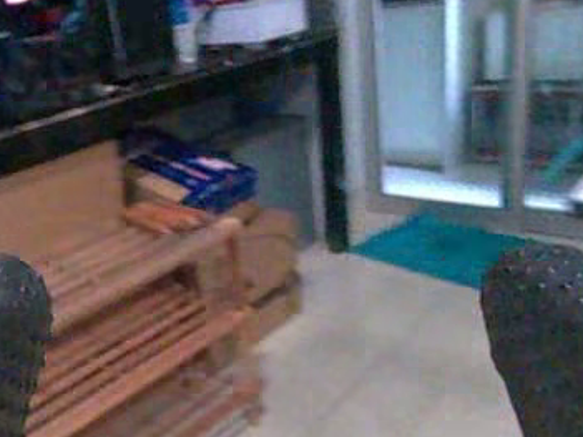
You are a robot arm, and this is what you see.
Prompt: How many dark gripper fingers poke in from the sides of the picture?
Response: There are two, one on each side.

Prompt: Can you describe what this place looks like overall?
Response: It is a blurry indoor view with a pale tiled floor and a dark counter on the left. A wooden slatted rack stands by the counter with brown boxes and a blue package near it. At the back, a teal mat lies in front of glass doors.

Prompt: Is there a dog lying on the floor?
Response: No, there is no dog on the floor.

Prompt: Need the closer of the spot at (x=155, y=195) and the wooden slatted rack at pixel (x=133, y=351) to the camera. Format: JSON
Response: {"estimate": "wooden slatted rack at pixel (x=133, y=351)"}

